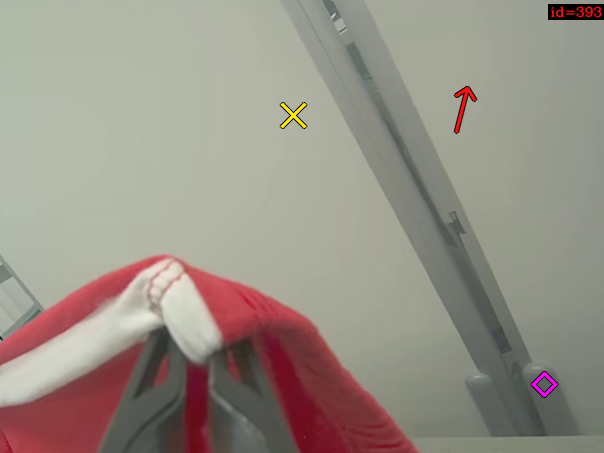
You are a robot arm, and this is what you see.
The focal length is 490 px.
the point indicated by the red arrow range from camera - 588mm
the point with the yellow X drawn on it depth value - 600mm
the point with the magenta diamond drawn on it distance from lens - 727mm
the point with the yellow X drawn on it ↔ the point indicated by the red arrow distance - 184mm
